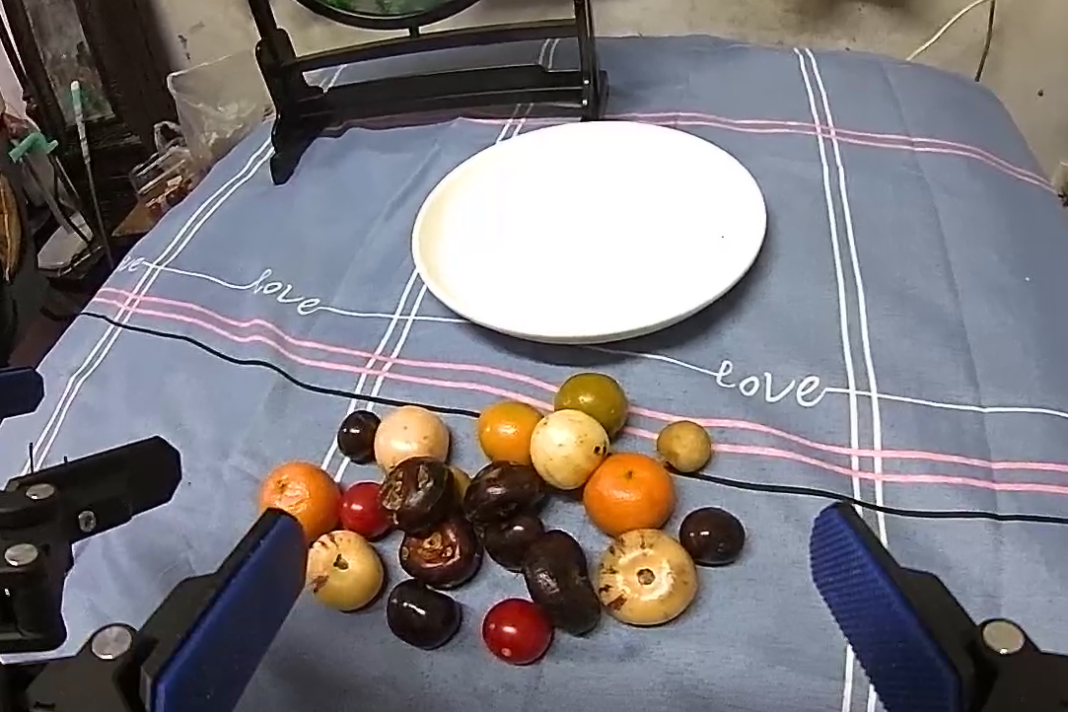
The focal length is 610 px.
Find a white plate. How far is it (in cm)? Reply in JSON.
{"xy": [582, 229], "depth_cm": 46.0}
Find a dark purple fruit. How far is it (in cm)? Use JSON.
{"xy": [423, 616], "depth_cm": 26.0}
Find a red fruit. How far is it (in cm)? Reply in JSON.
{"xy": [517, 630], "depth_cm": 24.9}
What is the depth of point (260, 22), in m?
0.53
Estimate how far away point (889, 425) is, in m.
0.31
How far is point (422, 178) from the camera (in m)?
0.54
